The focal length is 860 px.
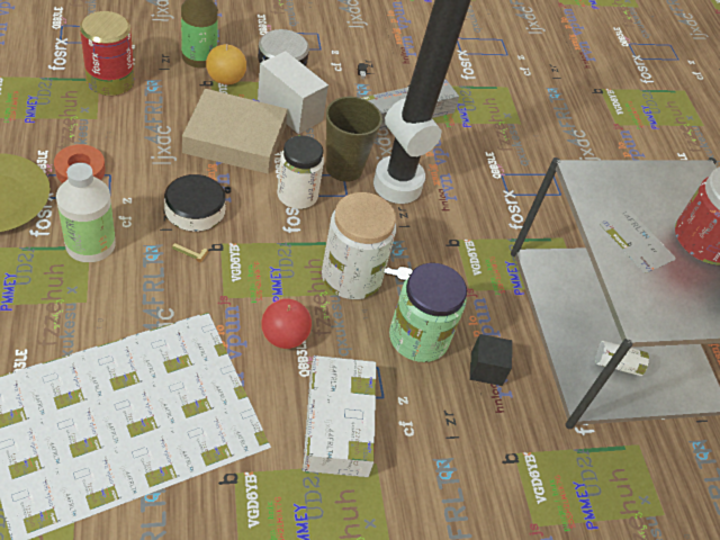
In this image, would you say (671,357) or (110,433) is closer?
(110,433)

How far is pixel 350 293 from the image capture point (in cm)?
116.6

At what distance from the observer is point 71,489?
3.162 ft

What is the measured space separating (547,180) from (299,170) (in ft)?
1.112

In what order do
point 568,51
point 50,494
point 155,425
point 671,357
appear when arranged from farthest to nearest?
point 568,51, point 671,357, point 155,425, point 50,494

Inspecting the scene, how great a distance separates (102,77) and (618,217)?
2.600ft

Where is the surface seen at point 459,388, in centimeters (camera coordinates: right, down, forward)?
(12.9, 15.4, 112.1)

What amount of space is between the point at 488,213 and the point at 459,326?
22.5 centimetres

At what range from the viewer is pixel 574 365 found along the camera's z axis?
115.8 cm

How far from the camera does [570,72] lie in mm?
1573

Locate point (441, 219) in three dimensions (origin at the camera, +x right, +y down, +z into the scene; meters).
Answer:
(0.123, -0.075, 1.300)

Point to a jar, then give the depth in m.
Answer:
[428,312], 1.051 m

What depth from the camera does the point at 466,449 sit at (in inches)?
42.04

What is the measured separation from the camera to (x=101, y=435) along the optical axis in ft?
3.308

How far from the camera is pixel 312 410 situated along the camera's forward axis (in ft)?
3.352

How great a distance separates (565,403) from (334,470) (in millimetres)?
321

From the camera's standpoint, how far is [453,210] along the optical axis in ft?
4.315

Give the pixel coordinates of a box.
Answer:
[293,90]

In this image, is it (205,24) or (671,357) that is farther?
(205,24)
